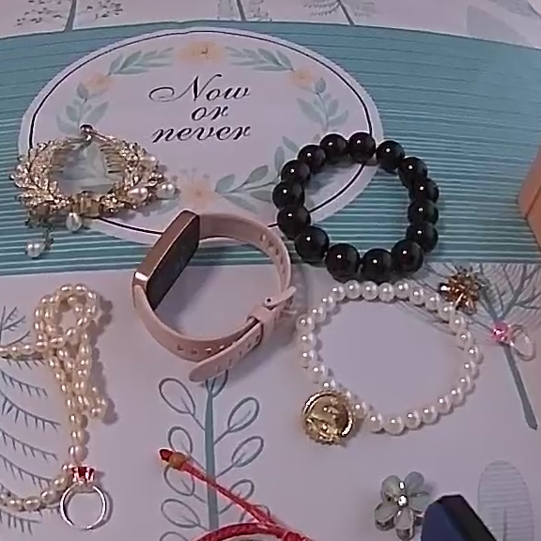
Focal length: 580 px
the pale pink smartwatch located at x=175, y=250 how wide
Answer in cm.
5.7 centimeters
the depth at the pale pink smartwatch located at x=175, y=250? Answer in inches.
9.1 inches
